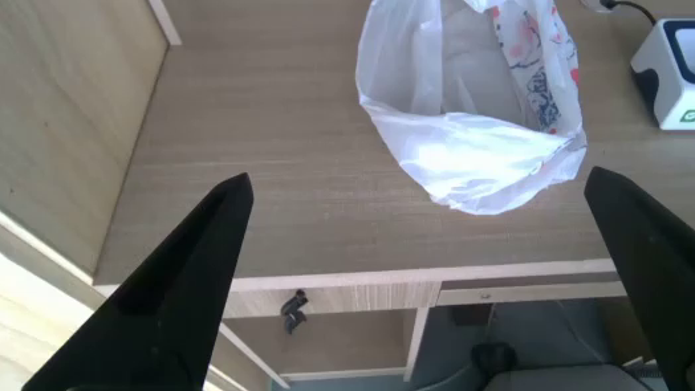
Find the depth of pixel (495, 257). The depth of pixel (495, 257) is 387 mm.
How much distance separates the camera from pixel (527, 232)? Measured from the camera, pixel (527, 232) is 400 mm away.
Would you say pixel (662, 158) is behind pixel (328, 28), depth-wise, from the camera's view? no
